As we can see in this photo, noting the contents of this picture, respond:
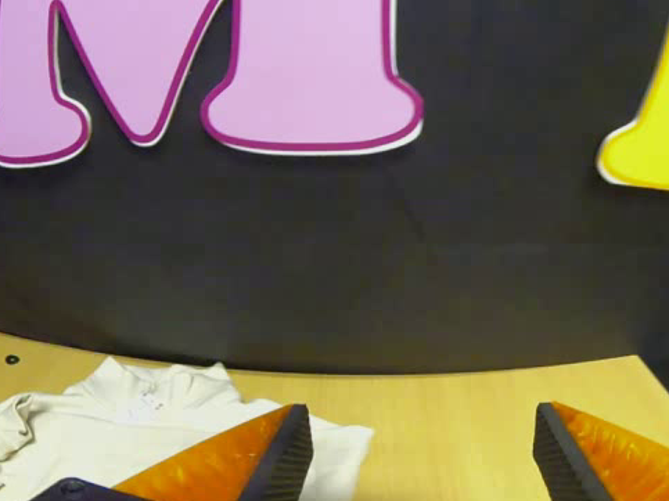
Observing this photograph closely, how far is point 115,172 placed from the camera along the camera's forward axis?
1.046 feet

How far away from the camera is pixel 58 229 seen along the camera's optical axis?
35.9 centimetres

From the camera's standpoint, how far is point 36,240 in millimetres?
370

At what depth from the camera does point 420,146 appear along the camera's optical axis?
298 mm

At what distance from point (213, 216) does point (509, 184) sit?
23.3cm

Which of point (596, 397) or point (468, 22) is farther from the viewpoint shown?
point (596, 397)

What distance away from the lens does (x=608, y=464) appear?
88mm

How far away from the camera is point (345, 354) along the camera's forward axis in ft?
1.528

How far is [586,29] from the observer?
0.770 ft

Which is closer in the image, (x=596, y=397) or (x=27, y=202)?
(x=27, y=202)

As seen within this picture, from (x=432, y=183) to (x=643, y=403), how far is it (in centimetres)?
38.0

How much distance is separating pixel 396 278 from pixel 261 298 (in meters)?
0.128

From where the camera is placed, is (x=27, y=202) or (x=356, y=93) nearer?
(x=356, y=93)

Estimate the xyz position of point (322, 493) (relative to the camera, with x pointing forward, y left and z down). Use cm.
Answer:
(34.0, 2.0, 24.4)

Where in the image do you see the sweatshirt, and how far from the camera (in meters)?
(100, 439), 0.393 meters

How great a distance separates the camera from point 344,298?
400mm

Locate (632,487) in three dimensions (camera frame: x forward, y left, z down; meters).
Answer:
(0.074, -0.067, 0.068)

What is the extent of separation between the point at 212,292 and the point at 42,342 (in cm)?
38.5
